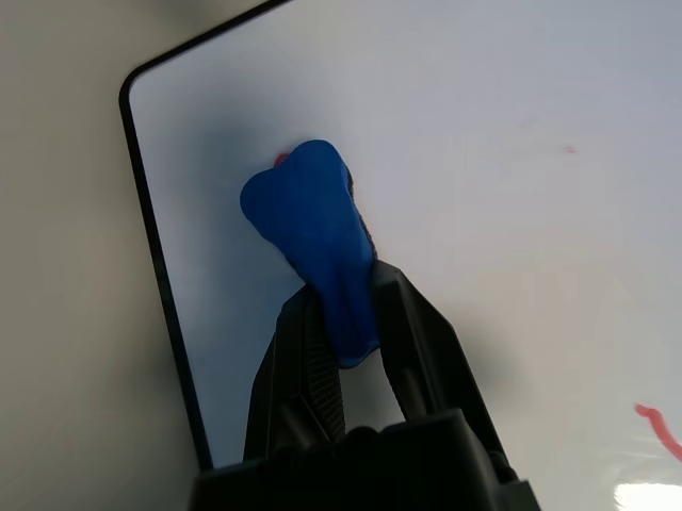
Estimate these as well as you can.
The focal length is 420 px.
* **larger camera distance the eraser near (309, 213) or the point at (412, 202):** The point at (412, 202).
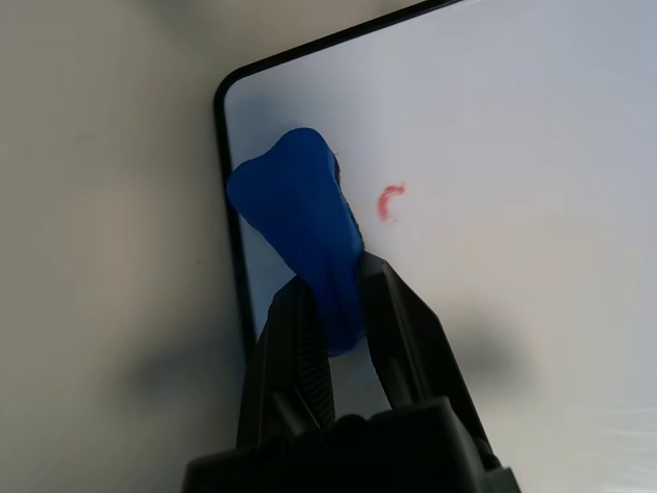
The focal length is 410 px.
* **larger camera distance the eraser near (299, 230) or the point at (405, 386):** The eraser near (299, 230).
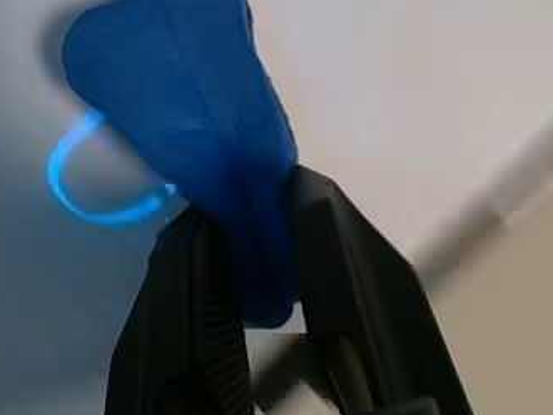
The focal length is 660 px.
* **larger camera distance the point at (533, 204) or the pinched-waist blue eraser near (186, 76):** The point at (533, 204).
